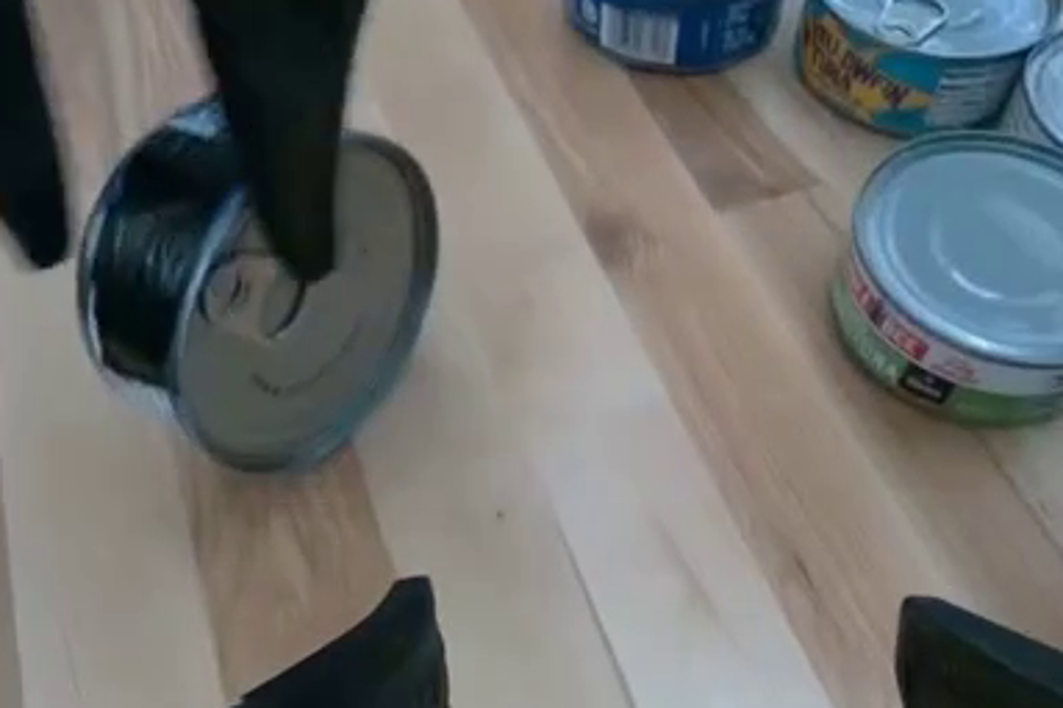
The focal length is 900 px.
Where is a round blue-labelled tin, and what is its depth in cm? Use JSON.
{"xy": [670, 20], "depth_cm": 31.1}
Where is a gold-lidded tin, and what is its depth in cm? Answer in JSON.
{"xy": [262, 356], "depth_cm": 20.4}
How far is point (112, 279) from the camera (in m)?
0.18
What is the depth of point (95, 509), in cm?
23.4
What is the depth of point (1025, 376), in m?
0.23
